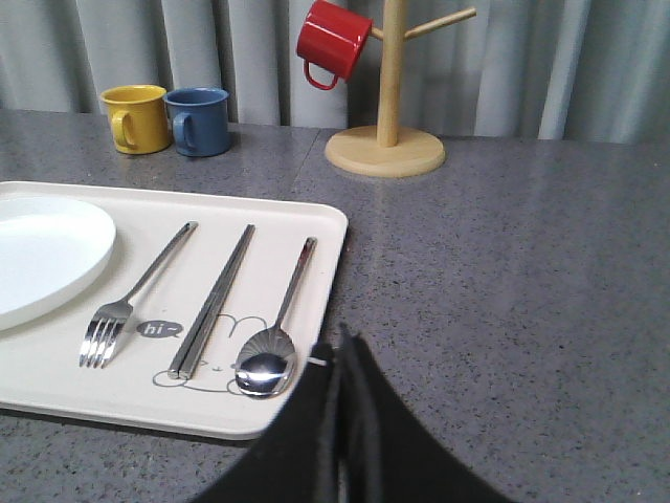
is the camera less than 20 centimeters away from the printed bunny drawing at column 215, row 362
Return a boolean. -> false
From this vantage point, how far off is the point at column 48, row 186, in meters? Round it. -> Its depth is about 0.54 meters.
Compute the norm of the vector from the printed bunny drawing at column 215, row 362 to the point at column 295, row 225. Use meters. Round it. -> Straight line: 0.18 meters.
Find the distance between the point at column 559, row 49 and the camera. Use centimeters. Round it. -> 64 centimeters.
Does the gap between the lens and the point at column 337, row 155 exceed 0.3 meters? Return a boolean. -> true
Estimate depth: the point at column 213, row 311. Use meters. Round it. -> Depth: 0.37 meters.
